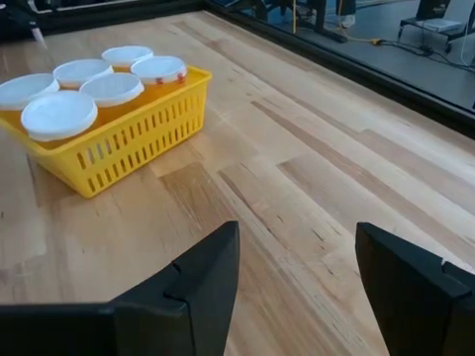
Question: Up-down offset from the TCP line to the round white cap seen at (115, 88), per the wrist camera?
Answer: up: 3.5cm

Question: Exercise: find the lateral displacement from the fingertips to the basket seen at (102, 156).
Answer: left: 13.4cm

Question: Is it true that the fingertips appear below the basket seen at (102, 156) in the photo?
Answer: yes

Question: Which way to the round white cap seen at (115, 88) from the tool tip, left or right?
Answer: left

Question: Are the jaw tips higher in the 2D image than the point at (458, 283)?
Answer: yes

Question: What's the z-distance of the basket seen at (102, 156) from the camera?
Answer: 23.2cm

